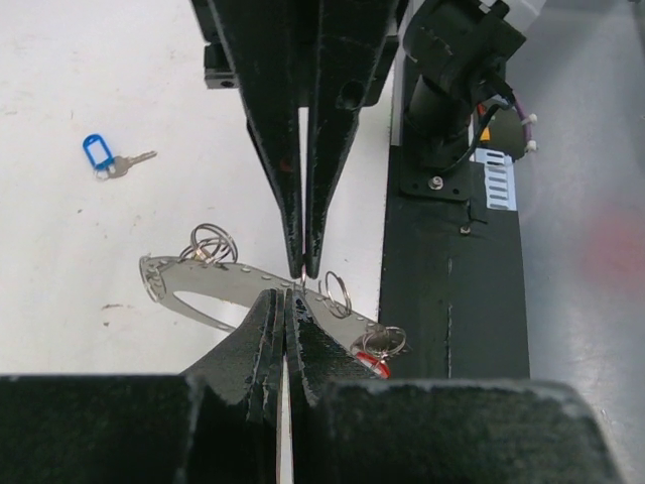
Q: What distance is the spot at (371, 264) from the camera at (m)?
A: 0.411
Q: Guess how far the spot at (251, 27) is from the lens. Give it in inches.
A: 4.9
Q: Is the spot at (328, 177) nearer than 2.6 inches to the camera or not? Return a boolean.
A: False
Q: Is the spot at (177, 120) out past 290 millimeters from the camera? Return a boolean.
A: True
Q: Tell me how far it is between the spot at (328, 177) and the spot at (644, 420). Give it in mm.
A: 374
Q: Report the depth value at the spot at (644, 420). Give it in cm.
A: 37.0
